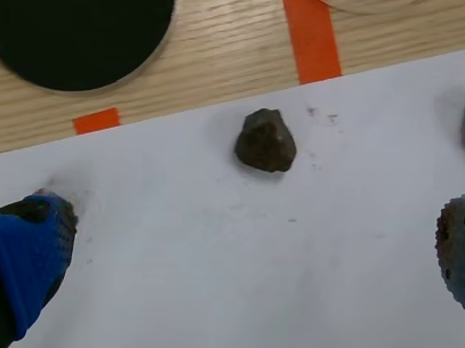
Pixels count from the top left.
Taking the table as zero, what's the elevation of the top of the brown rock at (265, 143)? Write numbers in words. Two centimetres
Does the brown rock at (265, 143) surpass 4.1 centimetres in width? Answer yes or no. No
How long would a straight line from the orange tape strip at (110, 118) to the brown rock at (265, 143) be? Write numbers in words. Seven centimetres
